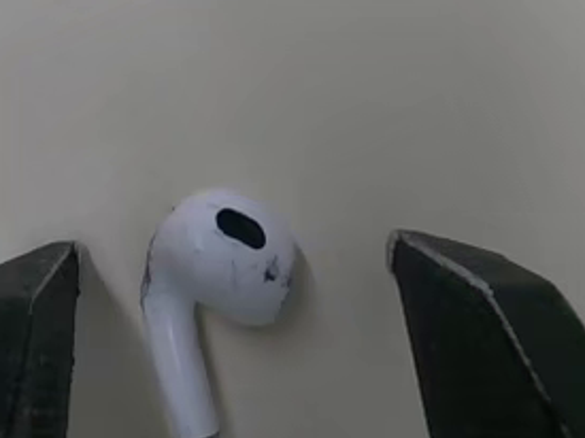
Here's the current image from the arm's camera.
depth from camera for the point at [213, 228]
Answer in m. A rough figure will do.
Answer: Estimated at 0.10 metres.
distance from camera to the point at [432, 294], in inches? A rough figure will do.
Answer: Around 4 inches.
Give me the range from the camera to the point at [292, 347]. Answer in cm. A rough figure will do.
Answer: The point at [292, 347] sits about 10 centimetres away.
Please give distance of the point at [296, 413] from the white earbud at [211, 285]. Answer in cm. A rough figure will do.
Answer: Best guess: 2 centimetres.
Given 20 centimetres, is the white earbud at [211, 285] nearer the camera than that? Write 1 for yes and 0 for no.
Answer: 1
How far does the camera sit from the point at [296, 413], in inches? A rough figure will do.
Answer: About 4 inches from the camera.
